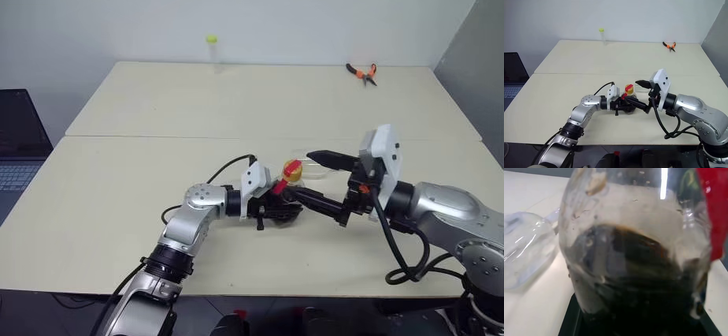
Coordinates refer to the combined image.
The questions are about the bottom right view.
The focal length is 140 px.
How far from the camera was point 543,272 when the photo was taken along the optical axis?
172mm

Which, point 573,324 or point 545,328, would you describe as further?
point 545,328

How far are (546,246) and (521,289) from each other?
0.067m

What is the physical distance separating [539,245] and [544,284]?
0.222 ft

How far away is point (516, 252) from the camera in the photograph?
0.187m

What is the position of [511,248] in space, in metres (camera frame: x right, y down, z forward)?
(-0.149, -0.007, 0.192)

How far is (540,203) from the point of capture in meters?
0.313

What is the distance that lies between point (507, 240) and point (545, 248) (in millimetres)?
64

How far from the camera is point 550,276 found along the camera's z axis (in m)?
0.168

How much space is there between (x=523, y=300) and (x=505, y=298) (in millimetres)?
20

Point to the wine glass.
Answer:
[525,252]

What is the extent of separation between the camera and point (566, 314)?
0.062 metres

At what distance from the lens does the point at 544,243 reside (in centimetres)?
19.9

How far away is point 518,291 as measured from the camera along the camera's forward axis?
0.152 m

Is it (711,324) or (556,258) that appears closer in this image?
(711,324)

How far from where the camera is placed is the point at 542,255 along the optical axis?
0.612 ft

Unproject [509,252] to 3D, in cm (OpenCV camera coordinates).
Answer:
(-14.8, 0.0, 18.7)

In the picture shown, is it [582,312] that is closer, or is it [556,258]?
[582,312]
